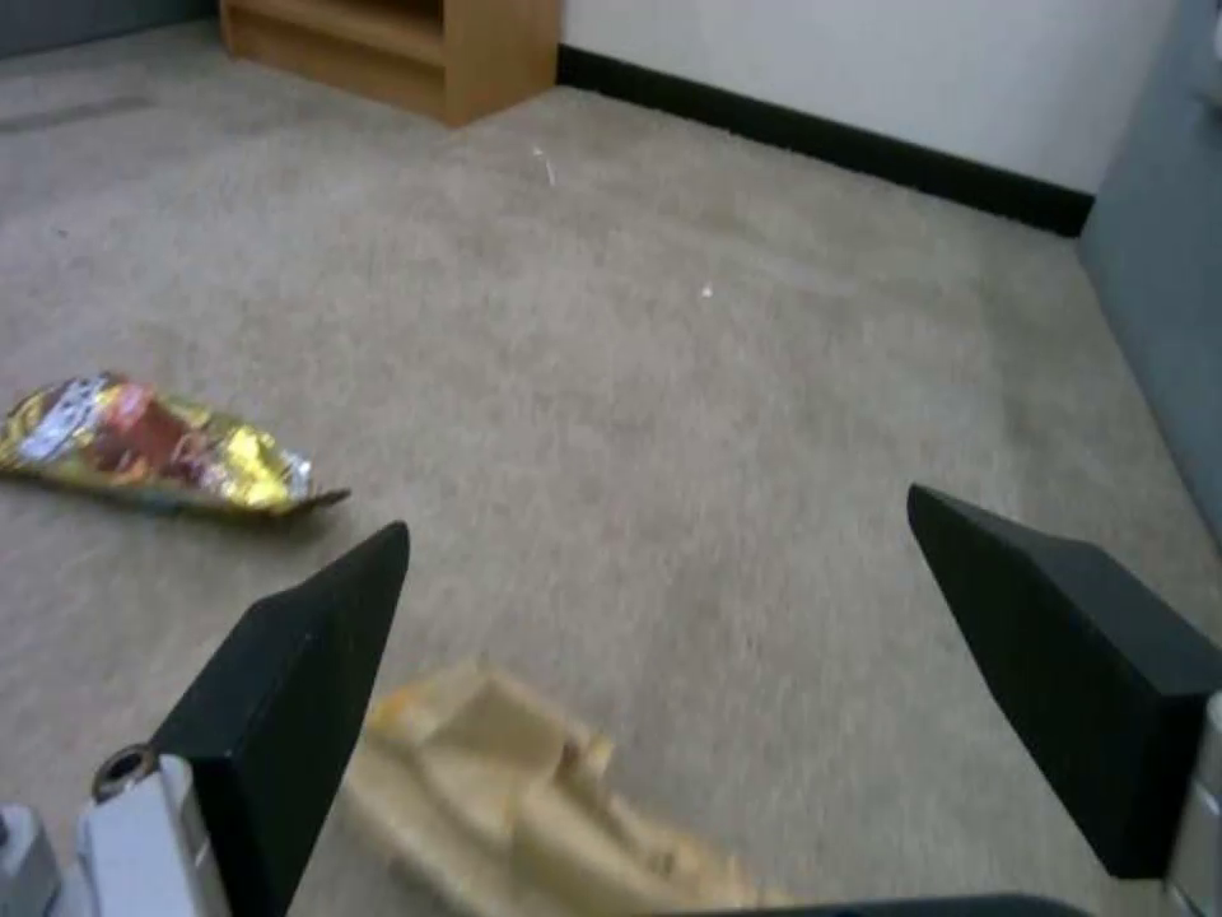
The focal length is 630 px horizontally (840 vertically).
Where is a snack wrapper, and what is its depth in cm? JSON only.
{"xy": [154, 445], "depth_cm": 34.2}
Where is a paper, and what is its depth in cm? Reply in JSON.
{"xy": [509, 776], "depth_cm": 20.3}
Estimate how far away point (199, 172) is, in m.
0.64
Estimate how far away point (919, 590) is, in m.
0.37
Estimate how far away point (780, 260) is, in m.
0.69
